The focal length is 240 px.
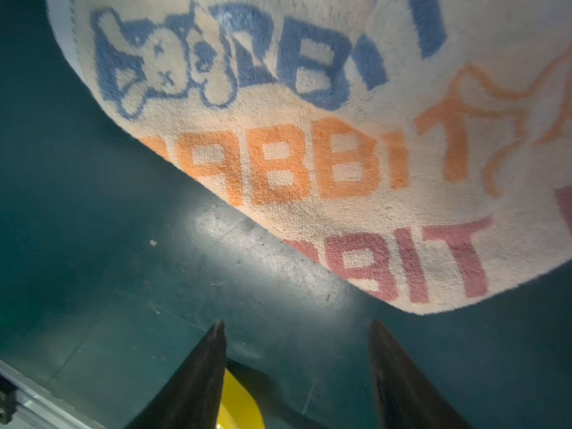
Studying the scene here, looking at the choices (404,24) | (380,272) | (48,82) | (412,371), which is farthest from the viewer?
(48,82)

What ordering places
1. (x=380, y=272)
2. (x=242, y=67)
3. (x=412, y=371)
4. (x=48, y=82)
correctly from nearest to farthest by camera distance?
(x=412, y=371)
(x=242, y=67)
(x=380, y=272)
(x=48, y=82)

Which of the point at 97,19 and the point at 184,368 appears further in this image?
the point at 97,19

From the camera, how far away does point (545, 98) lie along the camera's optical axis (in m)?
0.10

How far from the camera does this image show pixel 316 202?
0.14m

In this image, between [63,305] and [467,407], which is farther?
[63,305]

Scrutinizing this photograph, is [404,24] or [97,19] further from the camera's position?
[97,19]

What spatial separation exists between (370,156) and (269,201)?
60 mm

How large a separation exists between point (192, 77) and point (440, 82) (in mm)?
120

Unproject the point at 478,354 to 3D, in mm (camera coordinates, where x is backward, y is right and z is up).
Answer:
(-153, 121, -82)

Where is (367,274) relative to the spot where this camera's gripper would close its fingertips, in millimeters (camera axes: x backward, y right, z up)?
(-43, 46, 13)

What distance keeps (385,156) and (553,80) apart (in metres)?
0.07

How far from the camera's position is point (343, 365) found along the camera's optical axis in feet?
0.60

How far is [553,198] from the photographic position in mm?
112

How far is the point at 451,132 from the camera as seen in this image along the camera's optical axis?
111mm

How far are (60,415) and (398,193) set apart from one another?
452 millimetres

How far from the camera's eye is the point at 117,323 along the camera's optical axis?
0.759ft

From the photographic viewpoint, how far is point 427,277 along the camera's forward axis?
0.14 m

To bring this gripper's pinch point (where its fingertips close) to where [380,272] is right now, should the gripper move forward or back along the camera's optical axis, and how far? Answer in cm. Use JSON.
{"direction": "forward", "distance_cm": 4.2}

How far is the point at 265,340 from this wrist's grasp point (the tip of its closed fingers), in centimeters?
10.8

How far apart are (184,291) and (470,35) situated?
22.6cm

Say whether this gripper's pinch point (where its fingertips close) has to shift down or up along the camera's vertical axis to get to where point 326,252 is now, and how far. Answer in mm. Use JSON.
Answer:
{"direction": "up", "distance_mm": 24}

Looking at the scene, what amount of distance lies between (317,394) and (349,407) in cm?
2.5

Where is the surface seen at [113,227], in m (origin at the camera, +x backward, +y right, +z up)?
(-0.193, -0.136, -0.009)

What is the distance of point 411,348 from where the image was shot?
0.537 ft

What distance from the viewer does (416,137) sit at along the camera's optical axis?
11.5 cm

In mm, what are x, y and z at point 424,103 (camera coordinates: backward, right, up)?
(-107, 64, 48)
